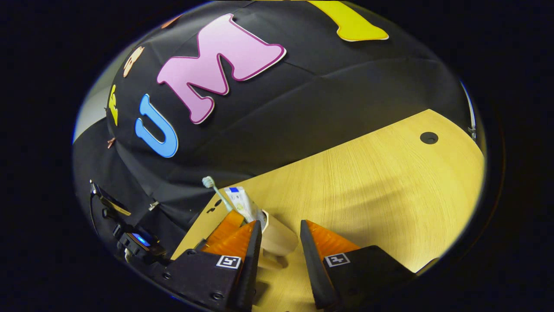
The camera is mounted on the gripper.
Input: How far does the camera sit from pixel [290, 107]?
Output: 32.7 centimeters
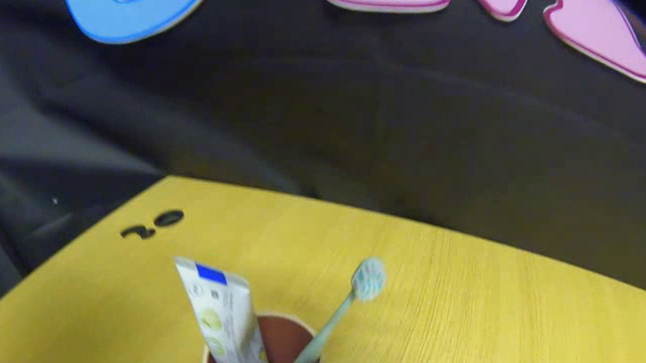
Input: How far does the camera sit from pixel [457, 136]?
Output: 34.7 centimeters
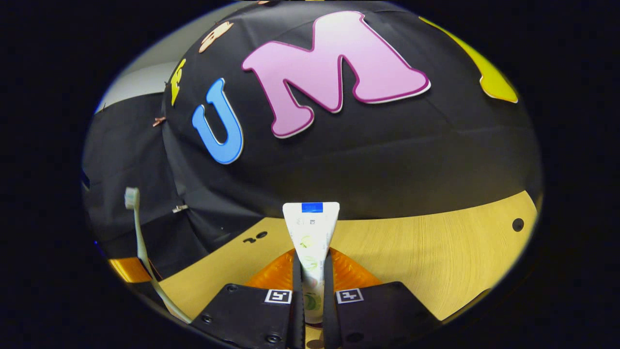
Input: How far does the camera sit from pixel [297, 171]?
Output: 40.8 centimeters
